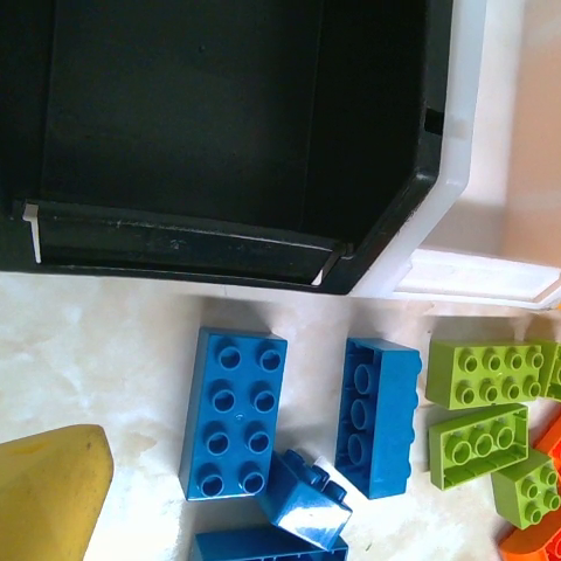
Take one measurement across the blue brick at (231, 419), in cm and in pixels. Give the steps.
Actual span: about 6.5 cm
Edges: (221, 498), (244, 331)
Apparent span = sqrt((244 - 221)^2 + (498 - 331)^2) = 169 px
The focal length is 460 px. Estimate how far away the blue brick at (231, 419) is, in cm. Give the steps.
Depth = focal length * actual span / apparent span = 460 * 6.5 / 169 = 17.7 cm
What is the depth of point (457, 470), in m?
0.244
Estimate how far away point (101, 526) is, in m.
0.174
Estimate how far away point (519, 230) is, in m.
0.247
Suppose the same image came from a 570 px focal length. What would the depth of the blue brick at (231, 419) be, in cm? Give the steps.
Depth = focal length * actual span / apparent span = 570 * 6.5 / 169 = 21.9 cm
